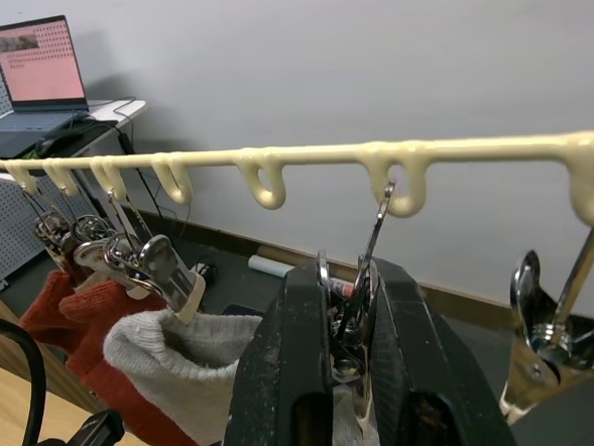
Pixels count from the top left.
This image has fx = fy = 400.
> Determine whether the laptop near (37, 60) is located at a distance greater than 0.7 metres from the camera. Answer in JSON.
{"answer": true}
> how far away is the laptop near (37, 60) from the point at (266, 361)
[metres] Answer in JSON.
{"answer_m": 1.337}
> camera to the point at (287, 301) distance pls
[metres] Answer in JSON.
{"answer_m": 0.075}
> What's the length of the vector from the point at (275, 305) to the point at (51, 137), in metres? Answer in JSON.
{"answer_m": 1.080}
> depth of the point at (479, 372)
[metres] Answer in JSON.
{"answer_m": 0.063}
> the depth at the point at (75, 277), in metres? Answer in JSON.
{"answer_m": 0.176}
> Can you tell how much farther the camera is from the point at (9, 431) than from the point at (266, 361), in metres? Answer in JSON.
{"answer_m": 0.287}
